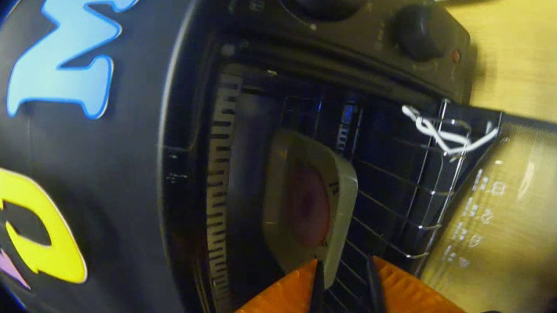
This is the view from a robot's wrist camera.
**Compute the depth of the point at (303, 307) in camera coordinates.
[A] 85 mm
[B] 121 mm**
A

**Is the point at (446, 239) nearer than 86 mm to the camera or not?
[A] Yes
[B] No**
B

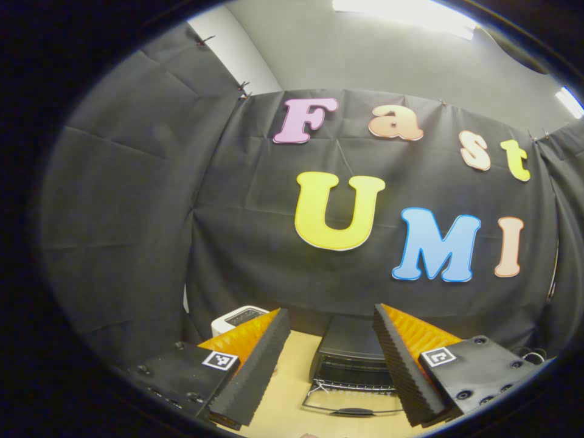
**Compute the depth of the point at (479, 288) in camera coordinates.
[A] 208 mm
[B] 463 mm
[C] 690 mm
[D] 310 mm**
B

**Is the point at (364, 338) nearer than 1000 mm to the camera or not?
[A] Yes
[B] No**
A

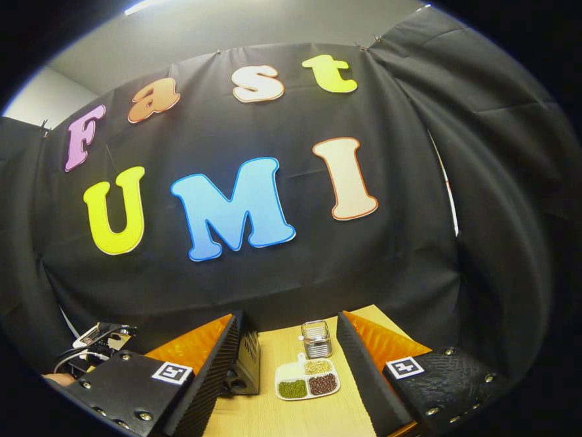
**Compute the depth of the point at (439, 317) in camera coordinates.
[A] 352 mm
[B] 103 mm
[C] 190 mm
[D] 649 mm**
D

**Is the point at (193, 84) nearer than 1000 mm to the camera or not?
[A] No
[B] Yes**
B

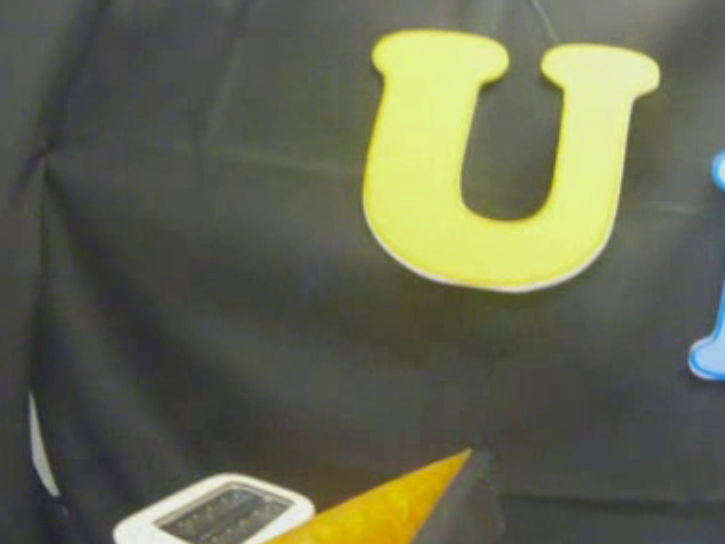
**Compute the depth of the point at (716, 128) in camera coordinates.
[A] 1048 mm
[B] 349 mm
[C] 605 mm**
C

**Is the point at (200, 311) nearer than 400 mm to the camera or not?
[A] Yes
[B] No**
B

